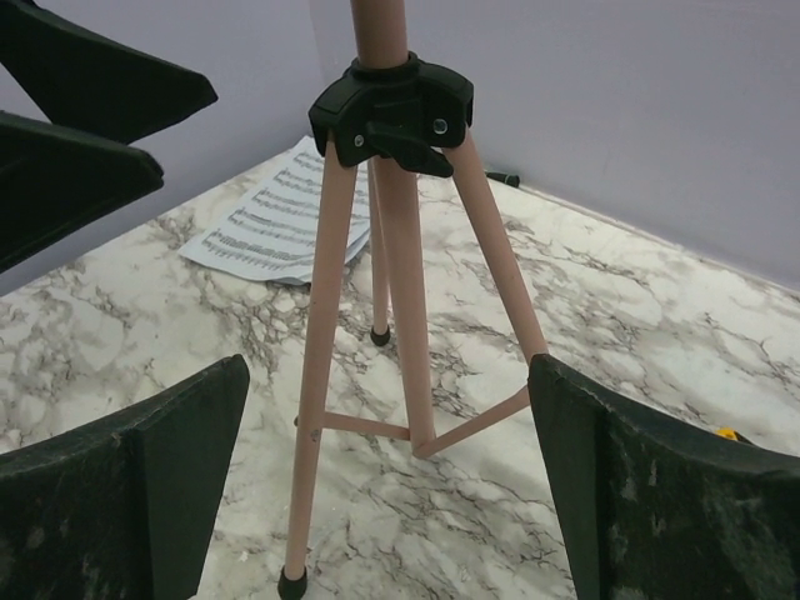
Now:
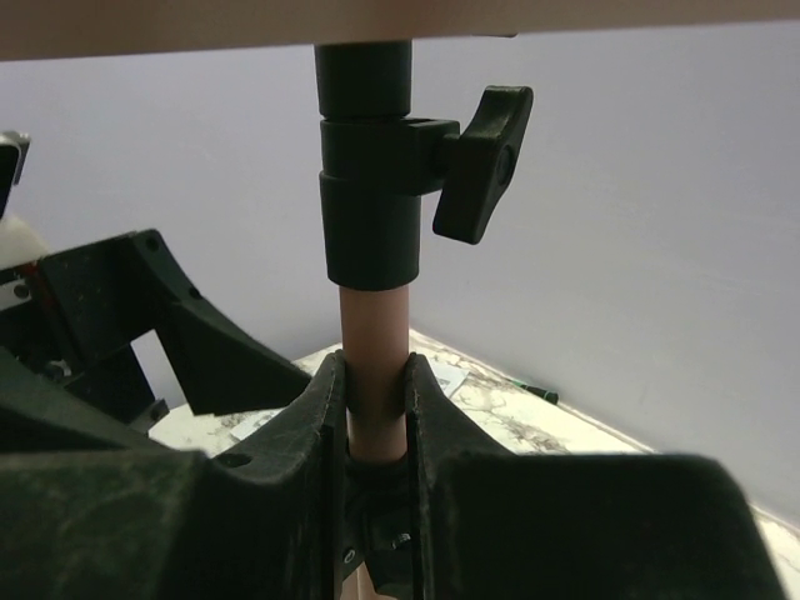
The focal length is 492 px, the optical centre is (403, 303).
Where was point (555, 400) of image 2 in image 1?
[516, 183]
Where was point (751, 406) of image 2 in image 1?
[717, 157]
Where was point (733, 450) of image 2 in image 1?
[693, 207]
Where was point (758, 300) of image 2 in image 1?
[740, 27]
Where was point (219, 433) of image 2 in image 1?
[166, 255]
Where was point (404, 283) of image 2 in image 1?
moved
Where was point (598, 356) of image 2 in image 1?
[560, 127]
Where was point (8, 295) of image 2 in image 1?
out of view
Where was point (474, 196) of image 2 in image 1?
moved
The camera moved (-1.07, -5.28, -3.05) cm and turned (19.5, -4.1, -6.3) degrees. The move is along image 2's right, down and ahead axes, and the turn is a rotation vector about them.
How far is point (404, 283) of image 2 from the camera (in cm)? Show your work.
Same point in image 1: it moved, so can't triangulate
Depth ~ 12.4 cm
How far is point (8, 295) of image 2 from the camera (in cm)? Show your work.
Same point in image 1: out of view, so can't triangulate
Depth ~ 19.2 cm
